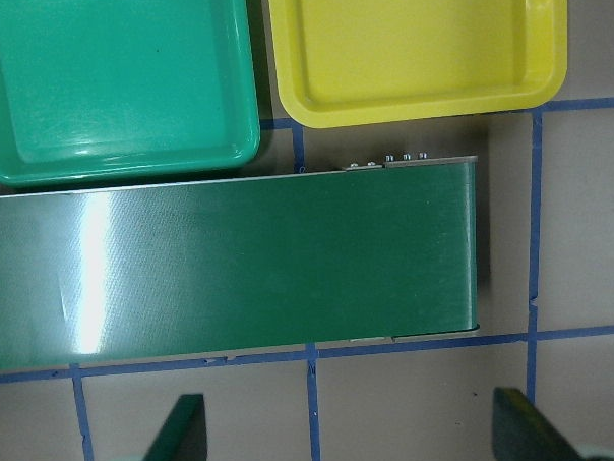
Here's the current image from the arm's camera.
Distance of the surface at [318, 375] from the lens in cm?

50.1 cm

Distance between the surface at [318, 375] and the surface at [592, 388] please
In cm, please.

30.4 cm

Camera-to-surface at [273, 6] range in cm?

40.8 cm

